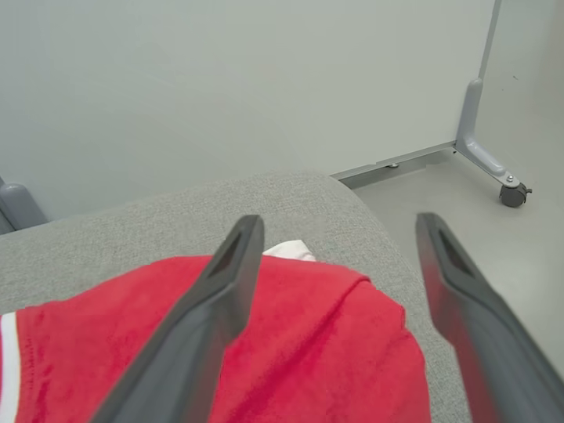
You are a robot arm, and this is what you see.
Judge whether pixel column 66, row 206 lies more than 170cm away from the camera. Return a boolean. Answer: false
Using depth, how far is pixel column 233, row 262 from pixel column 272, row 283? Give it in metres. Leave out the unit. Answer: 0.121
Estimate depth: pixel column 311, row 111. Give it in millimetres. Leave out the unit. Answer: 739
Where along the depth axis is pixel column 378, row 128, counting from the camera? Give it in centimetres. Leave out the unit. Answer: 81.9
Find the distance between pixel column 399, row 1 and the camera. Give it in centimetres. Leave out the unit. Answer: 65.2
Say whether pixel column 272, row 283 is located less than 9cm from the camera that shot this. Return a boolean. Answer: false
